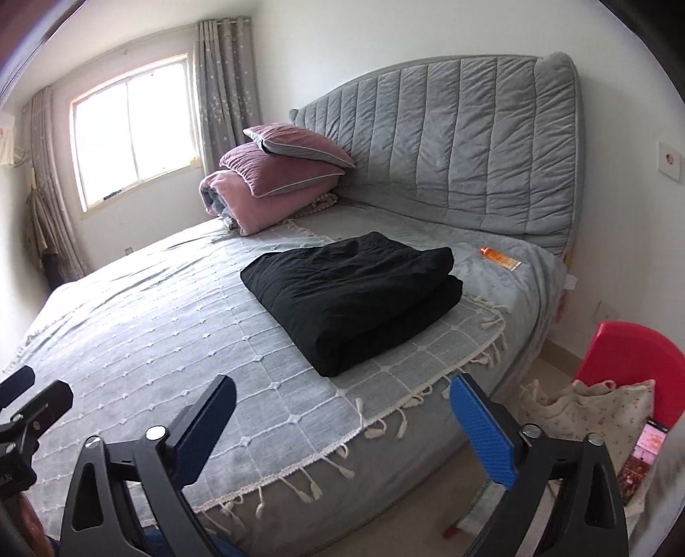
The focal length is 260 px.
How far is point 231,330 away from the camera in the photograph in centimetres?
49.7

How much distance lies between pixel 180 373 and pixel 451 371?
18.01 inches

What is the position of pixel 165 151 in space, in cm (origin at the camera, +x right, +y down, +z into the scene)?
(-172.7, -142.6, 182.7)

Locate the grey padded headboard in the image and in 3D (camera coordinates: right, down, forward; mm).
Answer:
[462, 141], at (375, -496, 664)

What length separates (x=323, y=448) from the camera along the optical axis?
10.81 inches

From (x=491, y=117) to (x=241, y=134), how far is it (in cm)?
237.1

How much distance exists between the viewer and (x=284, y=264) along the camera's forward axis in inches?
20.29

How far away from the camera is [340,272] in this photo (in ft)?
1.551

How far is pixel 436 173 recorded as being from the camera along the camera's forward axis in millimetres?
775

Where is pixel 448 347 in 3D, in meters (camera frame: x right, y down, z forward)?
(0.162, 0.075, 0.385)

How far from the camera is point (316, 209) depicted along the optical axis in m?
1.200

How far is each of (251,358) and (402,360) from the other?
24.6cm

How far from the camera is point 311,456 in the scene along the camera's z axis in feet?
0.877

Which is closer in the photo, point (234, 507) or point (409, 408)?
point (234, 507)

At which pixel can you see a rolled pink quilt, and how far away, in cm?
[258,213], 100.7 cm

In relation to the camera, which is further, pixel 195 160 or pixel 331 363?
pixel 195 160

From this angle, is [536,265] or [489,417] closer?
[489,417]

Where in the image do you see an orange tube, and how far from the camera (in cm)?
[498,258], 59.8 cm

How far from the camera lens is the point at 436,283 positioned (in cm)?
41.9

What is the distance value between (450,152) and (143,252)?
5.329ft
